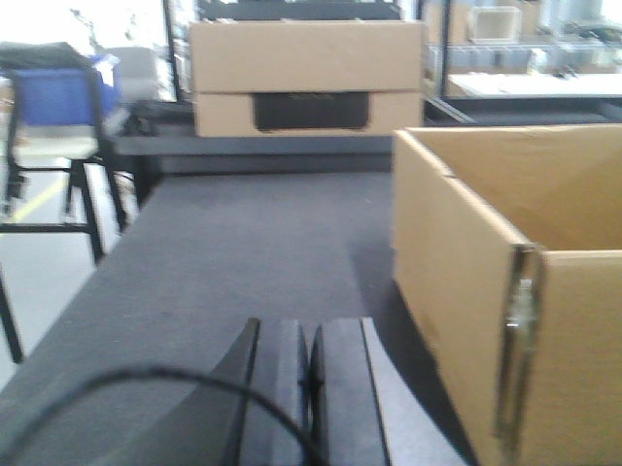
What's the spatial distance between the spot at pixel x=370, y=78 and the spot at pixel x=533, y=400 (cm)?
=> I'd say 85.5 centimetres.
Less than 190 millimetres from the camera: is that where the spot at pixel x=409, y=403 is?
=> Yes.
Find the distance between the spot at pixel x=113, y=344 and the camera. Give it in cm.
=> It's roughly 52.0 centimetres from the lens.
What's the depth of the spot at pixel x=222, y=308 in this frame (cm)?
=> That's 57.9 centimetres.
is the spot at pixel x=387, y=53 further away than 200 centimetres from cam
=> No.
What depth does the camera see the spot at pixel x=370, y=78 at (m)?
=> It's roughly 1.050 metres from the lens.
